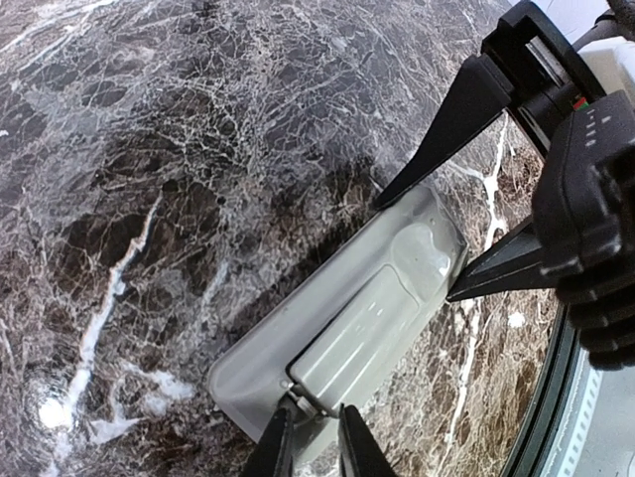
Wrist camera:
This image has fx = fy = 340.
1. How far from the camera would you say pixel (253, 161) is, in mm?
138 mm
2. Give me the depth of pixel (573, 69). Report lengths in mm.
74 mm
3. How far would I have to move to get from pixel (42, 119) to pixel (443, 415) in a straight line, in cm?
22.8 cm
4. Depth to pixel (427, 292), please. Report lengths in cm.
13.0 cm
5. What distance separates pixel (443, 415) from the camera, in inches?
5.8 in
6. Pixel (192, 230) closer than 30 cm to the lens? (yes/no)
yes
